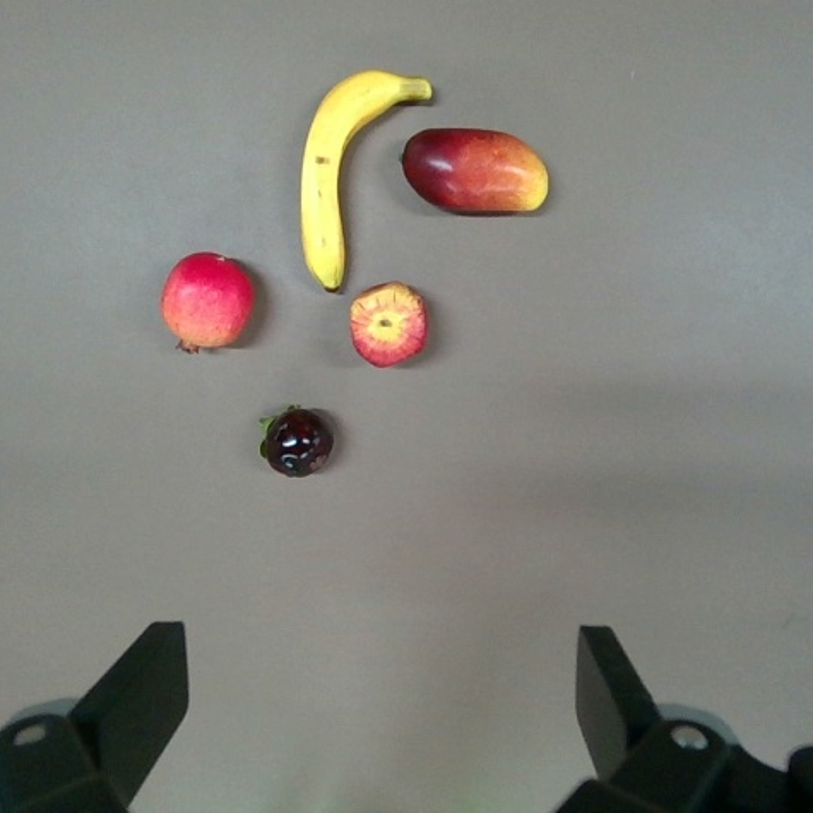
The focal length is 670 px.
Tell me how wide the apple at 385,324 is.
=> Side to side, the width of the apple at 385,324 is about 6.3 cm.
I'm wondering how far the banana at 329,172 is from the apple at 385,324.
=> The banana at 329,172 lies at a distance from the apple at 385,324 of about 13.6 cm.
